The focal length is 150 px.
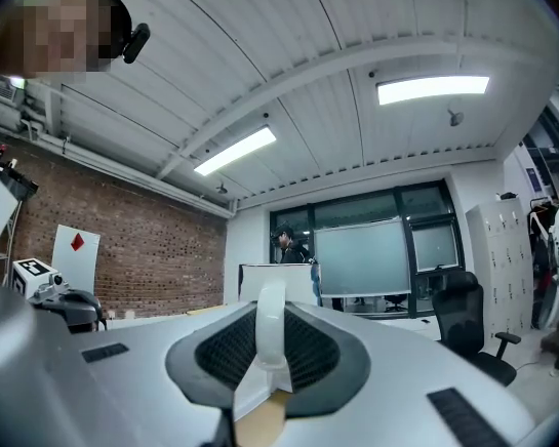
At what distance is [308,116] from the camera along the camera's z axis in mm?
1584

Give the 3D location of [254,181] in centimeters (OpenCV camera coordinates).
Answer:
(-47.1, -80.0, 291.7)

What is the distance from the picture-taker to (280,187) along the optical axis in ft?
10.21

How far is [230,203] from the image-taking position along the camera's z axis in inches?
142.06

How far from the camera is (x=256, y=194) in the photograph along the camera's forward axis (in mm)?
3375

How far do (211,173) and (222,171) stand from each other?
8.43 inches

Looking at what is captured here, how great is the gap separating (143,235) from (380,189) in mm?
4200

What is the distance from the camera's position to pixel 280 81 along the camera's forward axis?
1.08 metres

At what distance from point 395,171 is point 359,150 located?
767 millimetres

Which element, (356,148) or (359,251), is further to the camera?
(359,251)

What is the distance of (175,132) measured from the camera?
1.63m

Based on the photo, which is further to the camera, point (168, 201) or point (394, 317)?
point (168, 201)

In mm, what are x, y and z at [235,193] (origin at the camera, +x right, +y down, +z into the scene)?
(-965, -665, 3302)

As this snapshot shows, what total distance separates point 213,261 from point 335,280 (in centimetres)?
254.6

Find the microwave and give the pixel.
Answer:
[277, 279]

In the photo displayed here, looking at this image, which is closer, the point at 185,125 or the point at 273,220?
the point at 185,125

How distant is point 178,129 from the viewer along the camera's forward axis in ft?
5.24

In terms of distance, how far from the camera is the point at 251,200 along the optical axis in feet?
11.31
